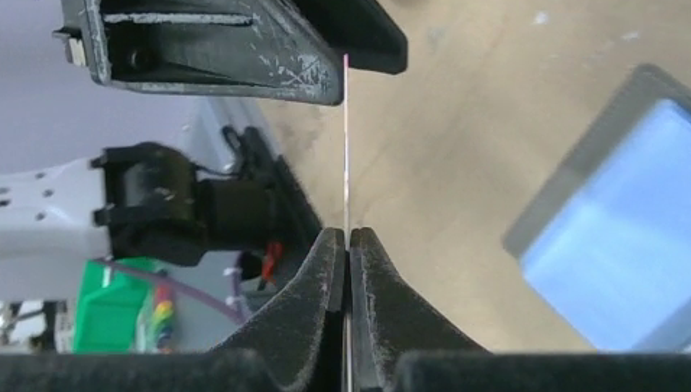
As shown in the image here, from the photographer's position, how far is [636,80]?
227mm

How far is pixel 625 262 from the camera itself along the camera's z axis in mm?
233

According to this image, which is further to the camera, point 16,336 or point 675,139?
point 16,336

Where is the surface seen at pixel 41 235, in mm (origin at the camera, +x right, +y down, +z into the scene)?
(-212, 27, 439)

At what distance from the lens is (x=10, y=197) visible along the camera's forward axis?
438 millimetres

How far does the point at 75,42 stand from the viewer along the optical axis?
0.203 m

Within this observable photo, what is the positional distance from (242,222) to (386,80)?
0.177 m

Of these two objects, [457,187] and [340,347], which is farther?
[457,187]

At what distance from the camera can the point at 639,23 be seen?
26.1 centimetres

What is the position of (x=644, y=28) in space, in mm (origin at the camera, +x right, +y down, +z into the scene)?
(126, -71, 259)

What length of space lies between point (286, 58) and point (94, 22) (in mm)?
64

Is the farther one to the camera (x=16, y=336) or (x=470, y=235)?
(x=16, y=336)

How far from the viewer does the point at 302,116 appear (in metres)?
0.533

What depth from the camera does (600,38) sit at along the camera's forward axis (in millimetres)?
278

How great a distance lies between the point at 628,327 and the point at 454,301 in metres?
0.130

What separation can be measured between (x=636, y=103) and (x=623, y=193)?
33 mm

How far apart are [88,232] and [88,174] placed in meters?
0.045

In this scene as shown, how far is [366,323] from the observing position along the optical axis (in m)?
0.089

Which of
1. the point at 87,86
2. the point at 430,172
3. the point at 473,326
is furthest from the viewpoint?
the point at 87,86

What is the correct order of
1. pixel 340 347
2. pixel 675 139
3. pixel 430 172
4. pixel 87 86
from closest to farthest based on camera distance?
pixel 340 347 → pixel 675 139 → pixel 430 172 → pixel 87 86

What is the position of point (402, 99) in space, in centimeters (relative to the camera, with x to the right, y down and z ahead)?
(3.7, -6.3, 40.9)

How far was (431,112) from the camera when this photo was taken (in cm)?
38.2

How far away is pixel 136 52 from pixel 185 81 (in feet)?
0.070
